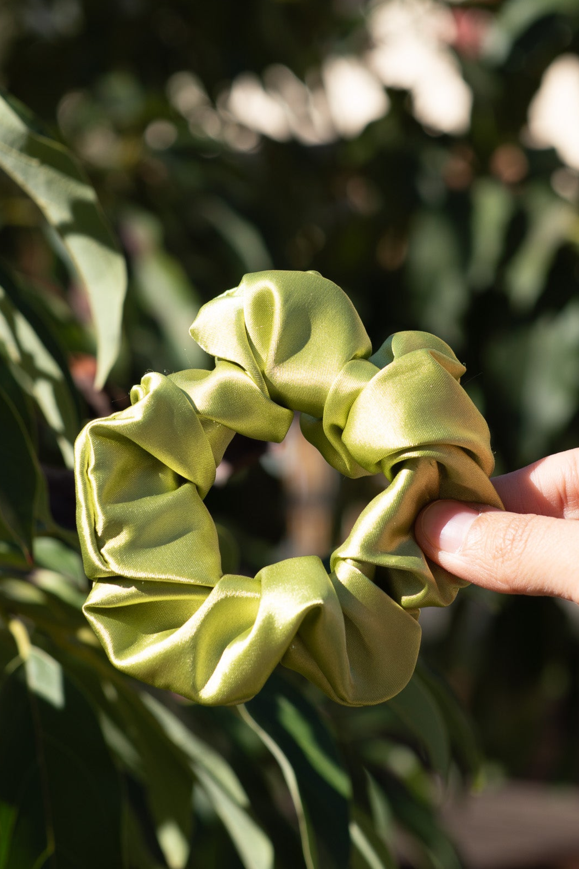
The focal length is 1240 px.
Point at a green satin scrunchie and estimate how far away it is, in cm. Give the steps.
Pixel: (294, 594)
Endpoints: (152, 682), (399, 334)
Apparent span = sqrt((399 - 152)**2 + (682 - 334)**2) = 427 px
Physical span ~ 11.0 cm
Distance = focal length * physical span / apparent span = 1240 * 11.0 / 427 = 31.9 cm
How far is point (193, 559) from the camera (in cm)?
31.5
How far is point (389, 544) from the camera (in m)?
0.320
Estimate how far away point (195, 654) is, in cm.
30.6
